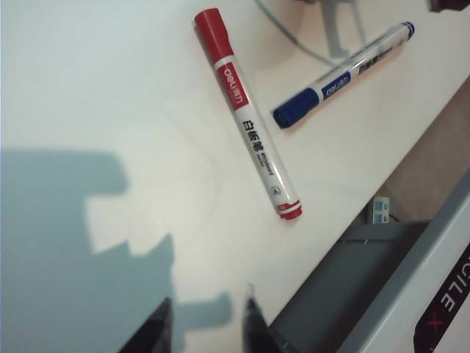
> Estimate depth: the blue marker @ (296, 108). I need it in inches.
Somewhere near 8.9 in.
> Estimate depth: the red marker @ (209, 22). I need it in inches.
Somewhere near 8.2 in.
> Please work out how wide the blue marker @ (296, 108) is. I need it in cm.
Approximately 1.3 cm.
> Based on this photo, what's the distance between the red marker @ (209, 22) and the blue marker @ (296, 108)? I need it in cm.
~7.7 cm
